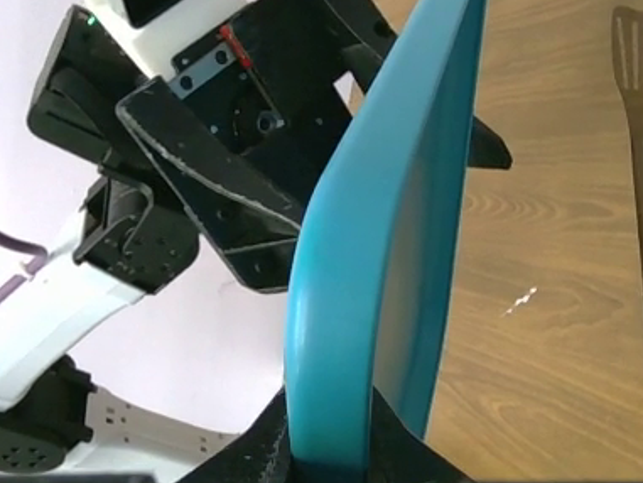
Range to pixel (x=525, y=54)?
Around 51.3 centimeters.
Range to pixel (x=613, y=267)?
Around 40.5 centimeters.
Range to pixel (x=579, y=326)?
Around 42.8 centimeters.
Range to pixel (x=633, y=211)?
Around 39.6 centimeters.
Range to pixel (x=34, y=238)?
Around 88.1 centimeters.
Range to pixel (x=545, y=37)?
Around 49.1 centimeters.
